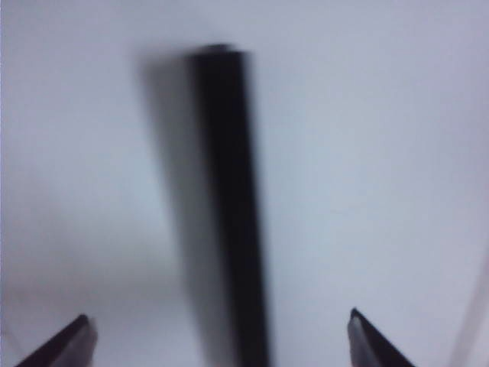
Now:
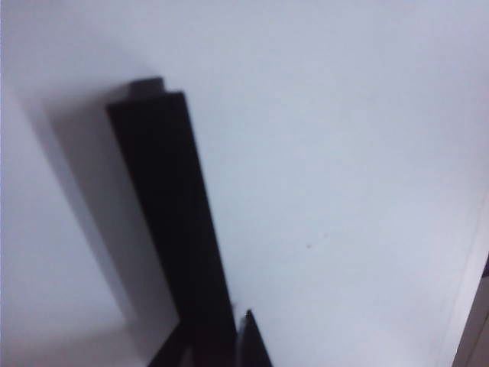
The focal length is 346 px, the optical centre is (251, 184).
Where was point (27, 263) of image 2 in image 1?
[112, 227]
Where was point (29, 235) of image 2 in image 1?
[119, 205]
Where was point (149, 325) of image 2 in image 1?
[194, 300]
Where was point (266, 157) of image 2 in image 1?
[317, 172]
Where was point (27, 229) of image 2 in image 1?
[119, 200]
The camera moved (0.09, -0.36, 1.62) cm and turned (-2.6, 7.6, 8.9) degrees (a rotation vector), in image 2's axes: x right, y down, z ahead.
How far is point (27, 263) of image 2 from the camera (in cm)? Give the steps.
Same point in image 1: (112, 227)
Lens distortion: small
With the camera's turn undone = (112, 227) rotated by (2.6, -7.6, -8.9) degrees = (64, 239)
Disparity in x = 64 − 27 = 37 px
Pixels from centre = 64 − 251 = -187 px
Depth = (focal length × move right − pixels from centre × move ahead) / disparity = (346 × 0.09 − (-187) × 1.62) / 37 = (31.14 − (-302.94)) / 37 = 334.08 / 37 = 9.0 cm
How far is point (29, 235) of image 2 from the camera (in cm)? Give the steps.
Same point in image 1: (119, 205)
Lens distortion: small
With the camera's turn undone = (119, 205) rotated by (2.6, -7.6, -8.9) degrees = (68, 215)
Disparity in x = 68 − 29 = 39 px
Pixels from centre = 68 − 251 = -183 px
Depth = (focal length × move right − pixels from centre × move ahead) / disparity = (346 × 0.09 − (-183) × 1.62) / 39 = (31.14 − (-296.46)) / 39 = 327.6 / 39 = 8.4 cm
